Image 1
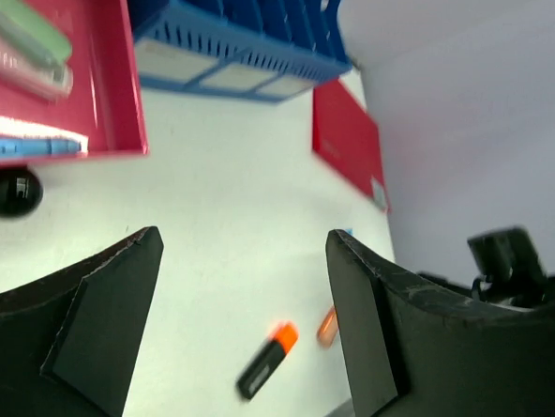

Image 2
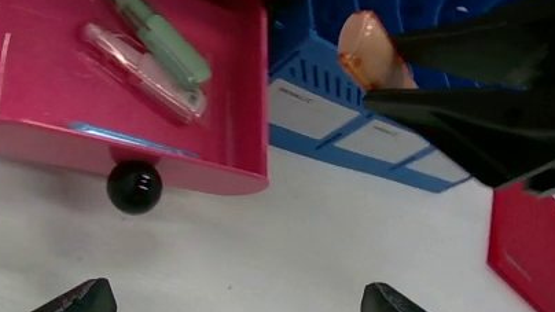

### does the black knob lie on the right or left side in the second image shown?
Left.

